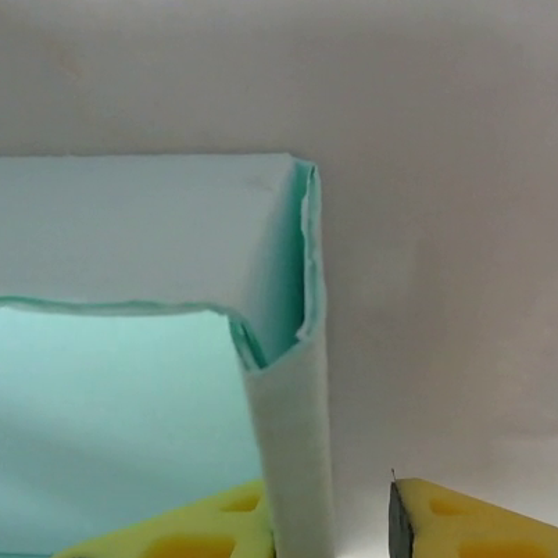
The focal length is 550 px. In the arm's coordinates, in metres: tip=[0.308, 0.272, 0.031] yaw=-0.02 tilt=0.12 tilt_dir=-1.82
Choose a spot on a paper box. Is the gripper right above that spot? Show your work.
Paper box: pixel (78, 239)
Where the gripper would land: (347, 434)
Offset right in the picture ≈ -0.028 m
Offset up in the picture ≈ 0.053 m
Picture right, in the arm's axes = (cos(yaw), sin(yaw)) = (cos(-0.02), sin(-0.02)) = (1.000, -0.020)
Picture up, in the arm's axes = (-sin(yaw), cos(yaw)) = (0.020, 1.000)
Move = offset right * picture right + offset up * picture up = -0.028 * (1.000, -0.020) + 0.053 * (0.020, 1.000) = (-0.027, 0.054) m
Target = tip + move = (0.308, 0.272) + (-0.027, 0.054) = (0.281, 0.326) m
Distance to move = sqrt((-0.027)^2 + 0.054^2) = 0.060 m
Lined up (within 0.02 m)? 0.060 >= 0.02, so no
